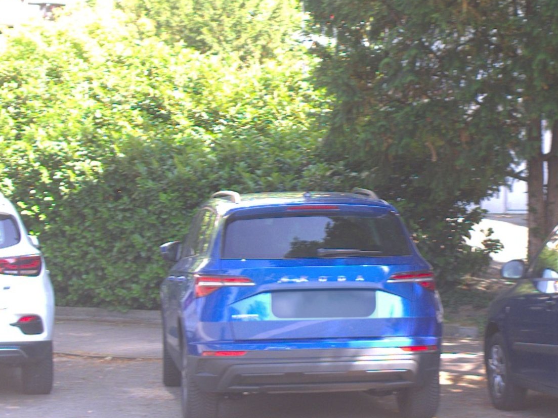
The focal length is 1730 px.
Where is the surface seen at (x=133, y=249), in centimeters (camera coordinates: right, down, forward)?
(-170, 48, 2039)

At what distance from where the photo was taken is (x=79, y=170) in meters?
20.8

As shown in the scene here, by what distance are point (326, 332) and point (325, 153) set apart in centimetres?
872

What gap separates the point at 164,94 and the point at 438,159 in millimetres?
5884

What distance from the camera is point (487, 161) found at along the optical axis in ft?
56.7

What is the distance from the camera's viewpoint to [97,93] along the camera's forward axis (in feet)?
79.3

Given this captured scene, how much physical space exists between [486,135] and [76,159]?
18.6ft

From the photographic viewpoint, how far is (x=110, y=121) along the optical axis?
77.6 ft

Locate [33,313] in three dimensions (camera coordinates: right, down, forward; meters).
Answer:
(-1.88, 0.79, 13.34)

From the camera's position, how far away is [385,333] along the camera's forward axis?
37.3 feet

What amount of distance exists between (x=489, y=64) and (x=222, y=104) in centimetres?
701

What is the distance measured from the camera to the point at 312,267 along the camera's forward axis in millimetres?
11322

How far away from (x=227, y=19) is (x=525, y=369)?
3148 cm

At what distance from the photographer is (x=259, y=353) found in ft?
37.2

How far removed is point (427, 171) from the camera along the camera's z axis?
63.4 feet

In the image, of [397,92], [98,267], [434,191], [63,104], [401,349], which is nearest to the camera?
[401,349]

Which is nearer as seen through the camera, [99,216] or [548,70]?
[548,70]

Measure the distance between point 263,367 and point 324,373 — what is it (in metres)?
0.40

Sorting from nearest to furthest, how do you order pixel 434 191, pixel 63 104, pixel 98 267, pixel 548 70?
pixel 548 70, pixel 434 191, pixel 98 267, pixel 63 104

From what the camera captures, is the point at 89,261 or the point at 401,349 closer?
the point at 401,349

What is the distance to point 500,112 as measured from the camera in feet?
55.0

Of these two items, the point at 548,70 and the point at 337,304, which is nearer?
the point at 337,304

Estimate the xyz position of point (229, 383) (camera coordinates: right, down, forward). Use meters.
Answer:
(-0.32, 1.15, 11.43)
